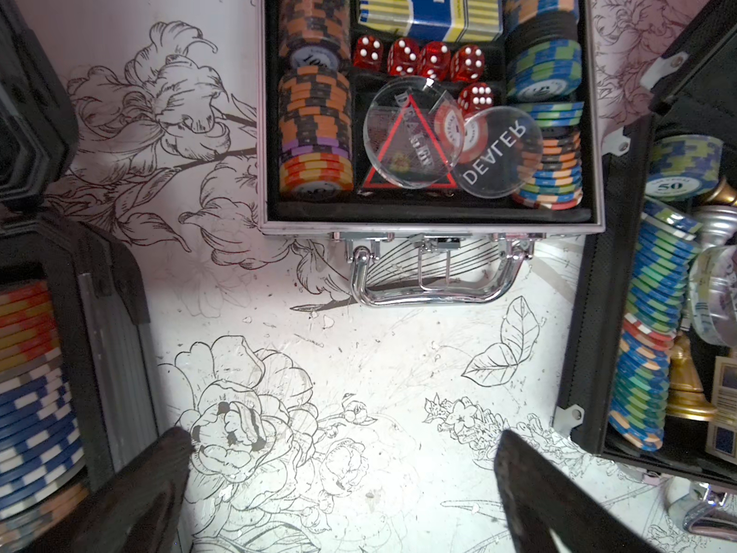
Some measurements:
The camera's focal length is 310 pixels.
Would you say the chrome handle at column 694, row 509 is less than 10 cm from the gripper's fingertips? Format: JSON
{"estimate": false}
